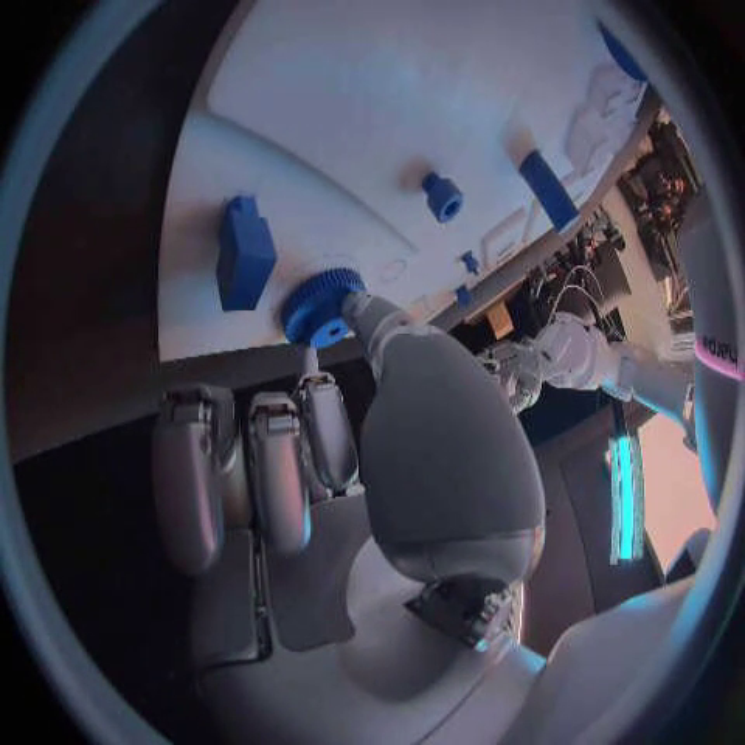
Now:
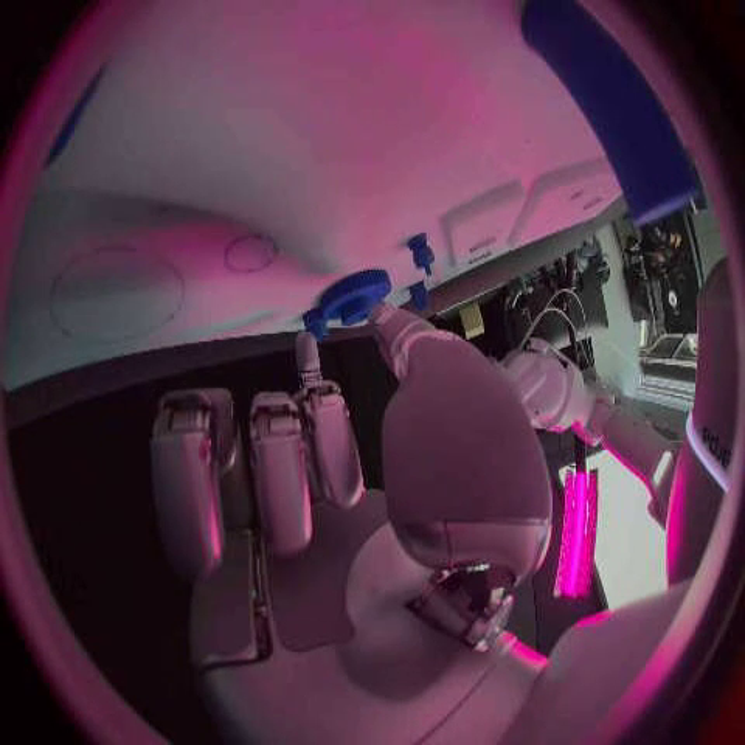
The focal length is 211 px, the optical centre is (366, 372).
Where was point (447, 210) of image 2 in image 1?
[485, 234]
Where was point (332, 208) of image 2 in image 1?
[436, 244]
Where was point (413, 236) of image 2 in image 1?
[464, 253]
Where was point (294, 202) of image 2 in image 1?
[424, 242]
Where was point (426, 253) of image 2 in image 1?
[473, 263]
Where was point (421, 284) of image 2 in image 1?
[464, 287]
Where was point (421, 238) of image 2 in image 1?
[469, 253]
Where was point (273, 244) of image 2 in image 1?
[404, 264]
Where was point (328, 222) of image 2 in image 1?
[431, 251]
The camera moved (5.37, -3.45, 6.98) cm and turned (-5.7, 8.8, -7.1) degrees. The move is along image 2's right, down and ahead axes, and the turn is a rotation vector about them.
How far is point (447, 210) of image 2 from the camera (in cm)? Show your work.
Match in image 1: (485, 234)
Lens distortion: too large to triangulate
Estimated depth ≈ 10.0 cm
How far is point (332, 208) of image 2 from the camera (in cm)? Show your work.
Match in image 1: (436, 244)
Lens distortion: too large to triangulate
Estimated depth ≈ 7.2 cm
